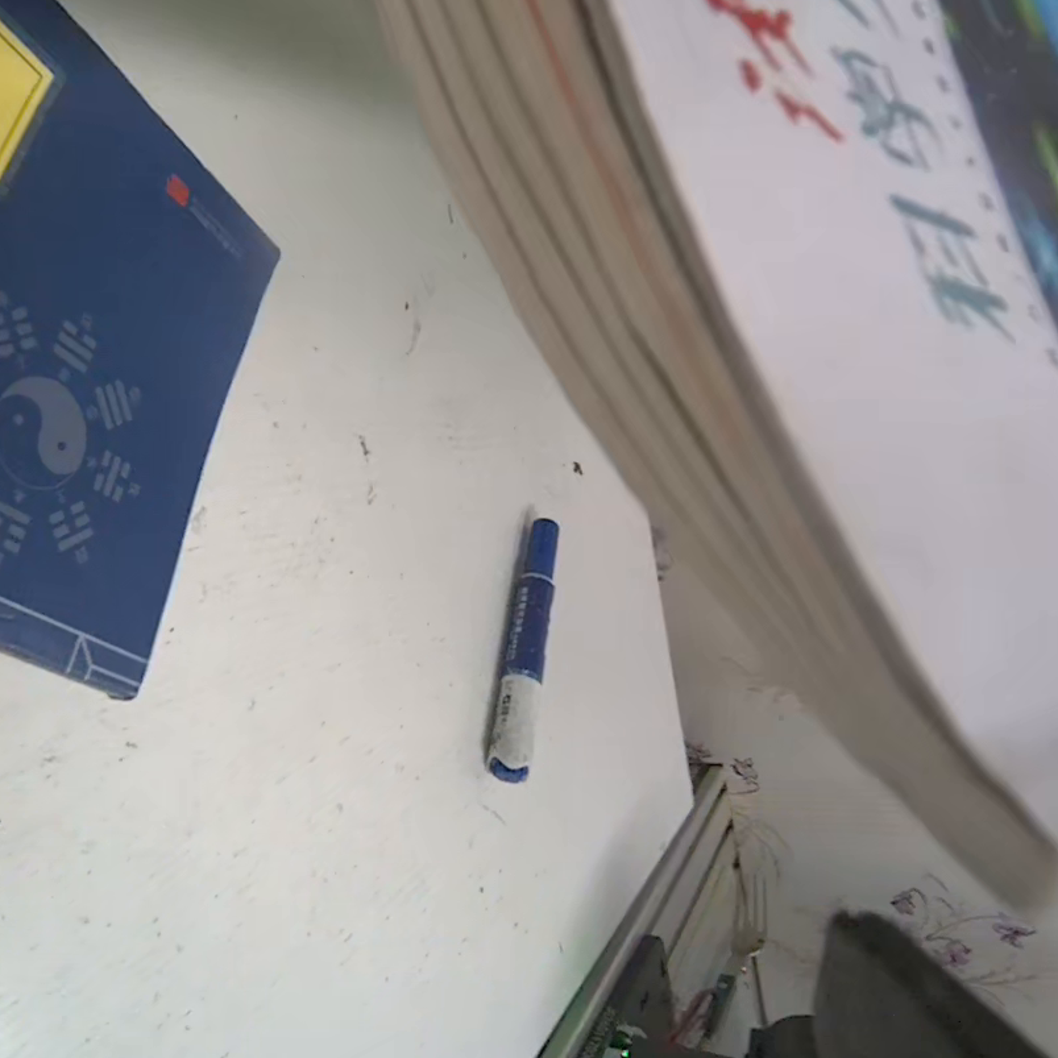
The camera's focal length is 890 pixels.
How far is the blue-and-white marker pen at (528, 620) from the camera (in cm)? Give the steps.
Physical size ~ 12.8 cm
Edges: (506, 780), (543, 518)
Apparent size = sqrt((543 - 506)**2 + (780 - 518)**2) = 265 px
Distance = focal length * physical size / apparent size = 890 * 12.8 / 265 = 43.0 cm
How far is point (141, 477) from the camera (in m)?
0.227
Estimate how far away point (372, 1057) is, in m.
0.314
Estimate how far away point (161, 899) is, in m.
0.247
